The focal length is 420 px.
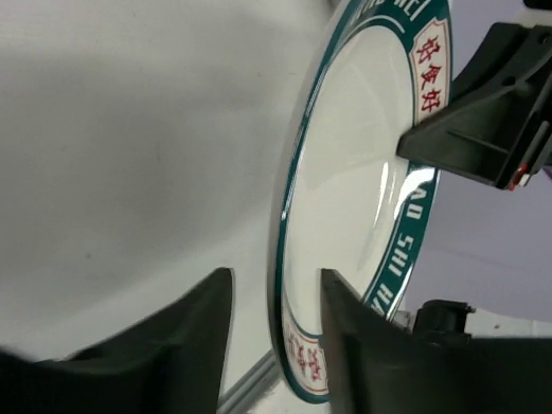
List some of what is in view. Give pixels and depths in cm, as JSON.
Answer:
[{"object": "plate", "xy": [357, 183], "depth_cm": 21.1}]

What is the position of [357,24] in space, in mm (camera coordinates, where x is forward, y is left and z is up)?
(162, -32, 70)

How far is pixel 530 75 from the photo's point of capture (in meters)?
0.233

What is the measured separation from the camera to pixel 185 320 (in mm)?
93

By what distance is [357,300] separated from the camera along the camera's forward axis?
0.353ft

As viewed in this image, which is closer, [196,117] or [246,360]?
[196,117]

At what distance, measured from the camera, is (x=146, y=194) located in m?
0.259

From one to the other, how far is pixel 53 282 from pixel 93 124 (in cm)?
8.5

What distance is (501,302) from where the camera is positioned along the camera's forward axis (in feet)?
2.635

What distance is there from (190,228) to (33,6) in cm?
15.1

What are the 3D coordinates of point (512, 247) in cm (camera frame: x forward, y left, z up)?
(76.7, -45.2, -7.7)

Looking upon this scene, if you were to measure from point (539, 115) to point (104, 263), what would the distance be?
270 millimetres

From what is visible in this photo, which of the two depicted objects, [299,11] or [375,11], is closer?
[375,11]

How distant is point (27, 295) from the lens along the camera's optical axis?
19.9 cm

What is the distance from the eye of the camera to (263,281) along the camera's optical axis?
1.243 ft

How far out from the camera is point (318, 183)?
6.97 inches

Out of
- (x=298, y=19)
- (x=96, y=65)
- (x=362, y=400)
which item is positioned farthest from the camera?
(x=298, y=19)
